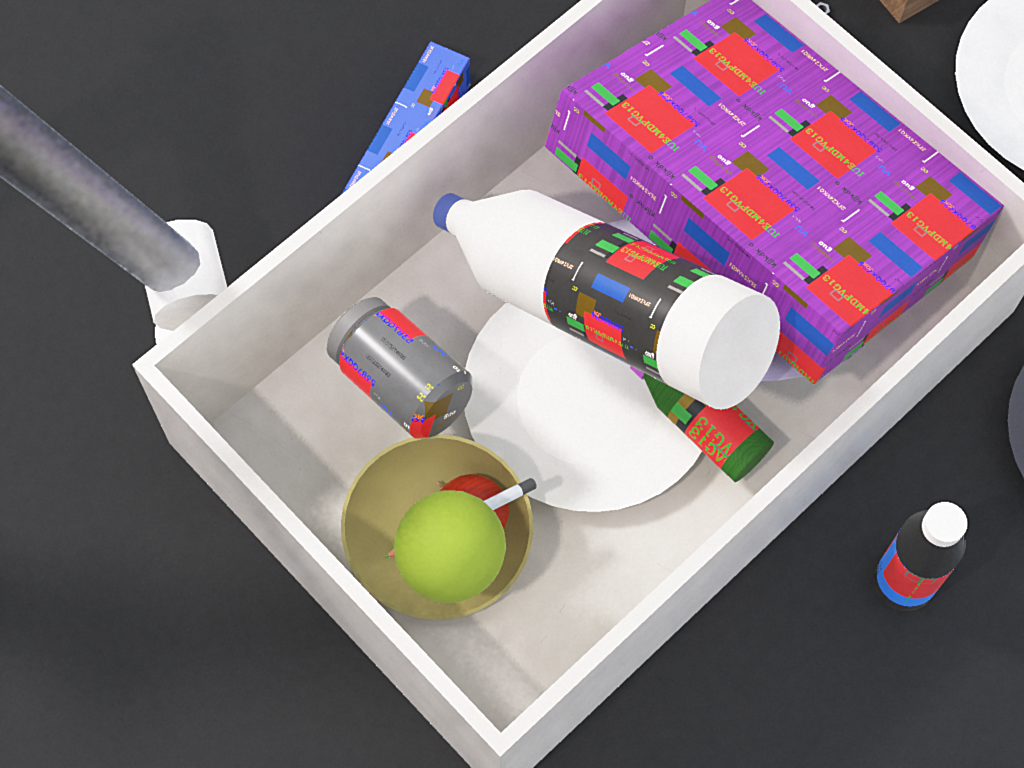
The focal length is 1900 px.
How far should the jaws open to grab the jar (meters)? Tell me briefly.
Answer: Somewhere near 0.06 meters.
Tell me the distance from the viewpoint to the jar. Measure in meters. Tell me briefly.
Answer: About 1.43 meters from the camera.
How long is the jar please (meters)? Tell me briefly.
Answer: It's 0.12 meters long.
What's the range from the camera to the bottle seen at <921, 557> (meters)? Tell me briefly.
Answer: Looks like 1.41 meters.
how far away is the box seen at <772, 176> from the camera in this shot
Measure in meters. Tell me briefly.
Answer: 1.47 meters.
